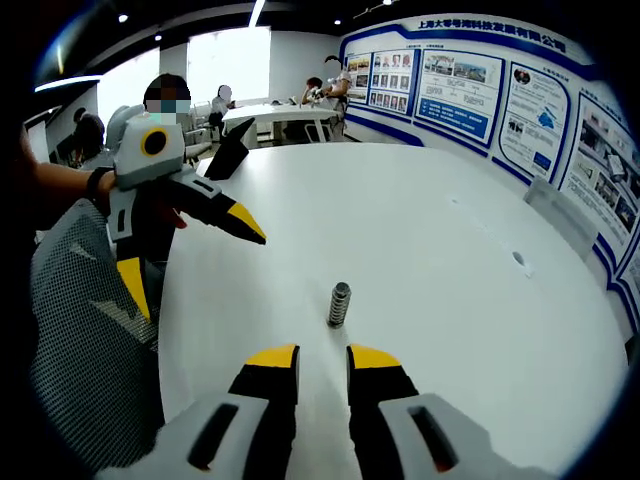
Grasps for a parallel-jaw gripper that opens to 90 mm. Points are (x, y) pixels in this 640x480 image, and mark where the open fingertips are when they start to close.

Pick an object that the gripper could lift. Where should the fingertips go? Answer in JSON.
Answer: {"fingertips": [[326, 298], [351, 316]]}

